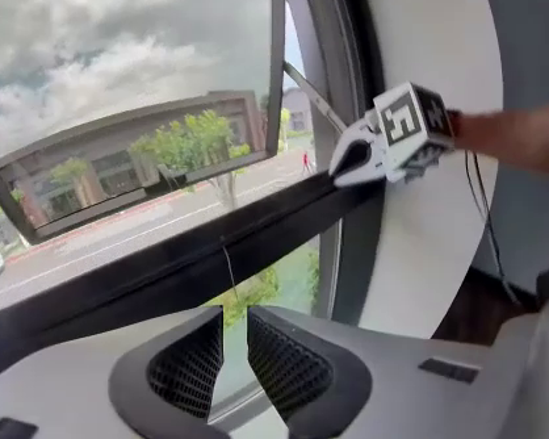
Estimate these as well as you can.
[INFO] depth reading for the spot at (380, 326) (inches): 26
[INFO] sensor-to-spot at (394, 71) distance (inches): 14
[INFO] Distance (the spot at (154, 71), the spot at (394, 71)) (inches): 20
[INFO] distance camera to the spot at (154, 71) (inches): 12
